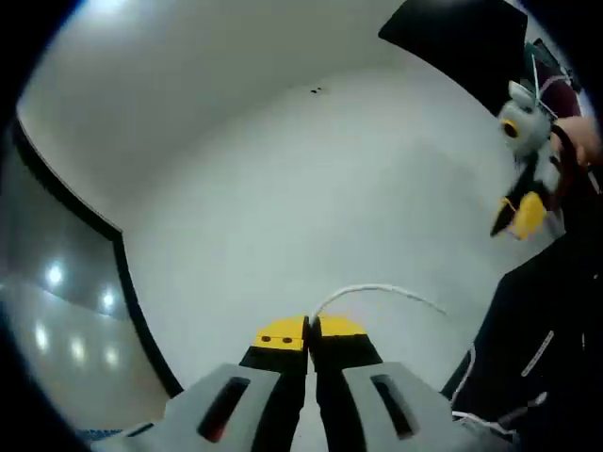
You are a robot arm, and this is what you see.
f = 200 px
Input: Depth of point (218, 202) from the viewer in centimeters? Just the number.
Output: 85.3
Input: Of the two, point (165, 212) and point (267, 289), which one is farther back?
Output: point (165, 212)
Input: Estimate the camera's range to point (175, 152). I need it in centimeters. Just the number.
Output: 109.3
Input: Camera distance of point (399, 107) in centimeters? Just the number.
Output: 115.5
Input: From where this photo was taken, how far away is point (220, 204) in centimeters? Just the number.
Output: 84.5
Input: I want to know how far point (214, 71) is from the camera. I need it in centimeters. Just the number.
Output: 90.4
Input: In three-dimensional space, how far apart are point (267, 289) and point (218, 202) in centimeters? Just the number.
Output: 47.0
